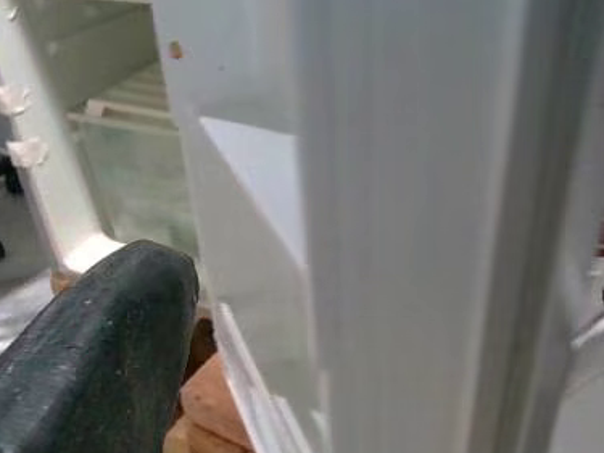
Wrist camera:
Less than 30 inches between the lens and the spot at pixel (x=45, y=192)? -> no
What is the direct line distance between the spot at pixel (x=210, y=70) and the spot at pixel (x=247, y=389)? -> 12.9 inches
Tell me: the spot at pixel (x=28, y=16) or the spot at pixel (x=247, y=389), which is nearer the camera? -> the spot at pixel (x=247, y=389)
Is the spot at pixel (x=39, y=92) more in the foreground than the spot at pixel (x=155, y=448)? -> no
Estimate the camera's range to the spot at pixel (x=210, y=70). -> 21.3 inches
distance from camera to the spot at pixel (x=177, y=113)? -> 22.5 inches
